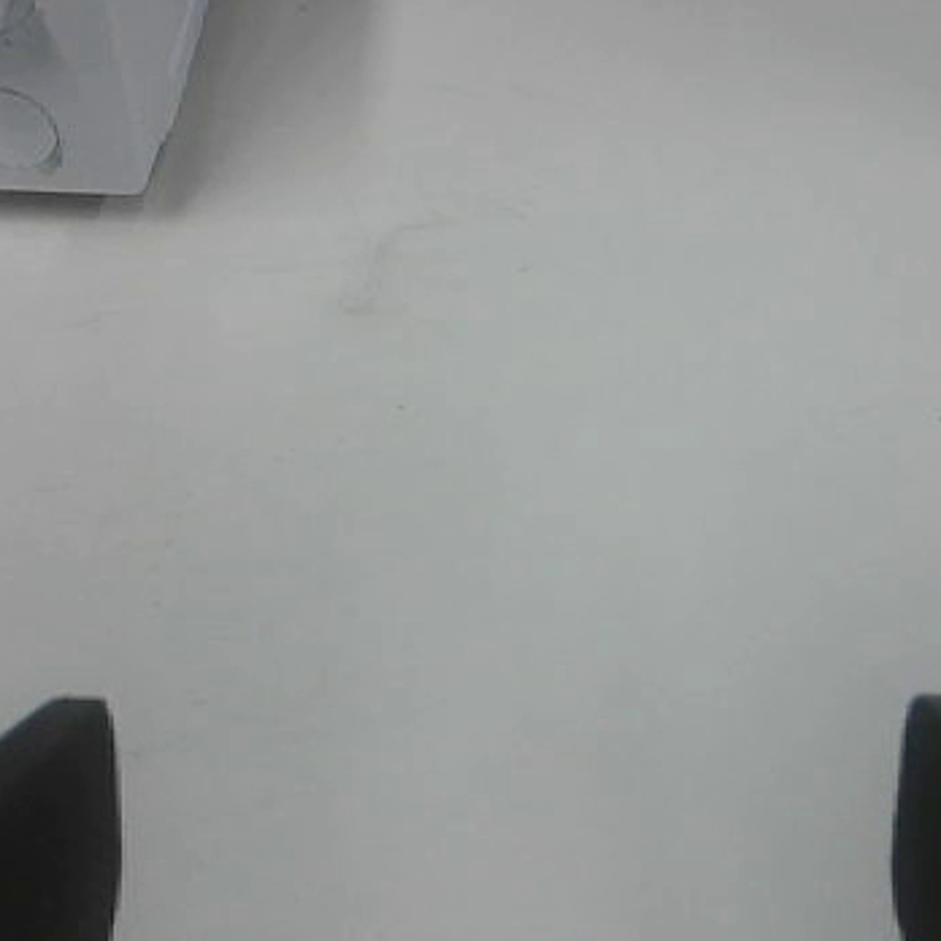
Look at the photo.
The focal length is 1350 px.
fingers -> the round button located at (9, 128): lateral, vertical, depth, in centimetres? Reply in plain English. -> Along the gripper's own axes, the round button located at (9, 128) is offset from the fingertips by 17.3 cm left, 0.2 cm up and 40.1 cm forward.
